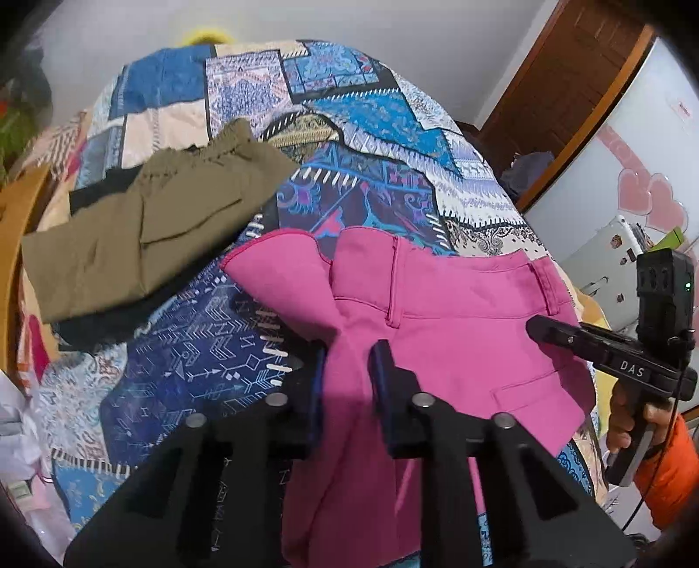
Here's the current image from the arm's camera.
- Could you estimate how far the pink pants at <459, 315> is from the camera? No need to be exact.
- Along the camera's viewing axis, the pink pants at <459, 315> is 162 mm out.
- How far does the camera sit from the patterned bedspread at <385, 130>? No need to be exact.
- From the viewpoint of this photo, the patterned bedspread at <385, 130> is 325 mm away.
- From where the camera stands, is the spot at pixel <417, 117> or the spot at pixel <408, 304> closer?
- Between the spot at pixel <417, 117> and the spot at pixel <408, 304>, the lens is nearest to the spot at pixel <408, 304>.
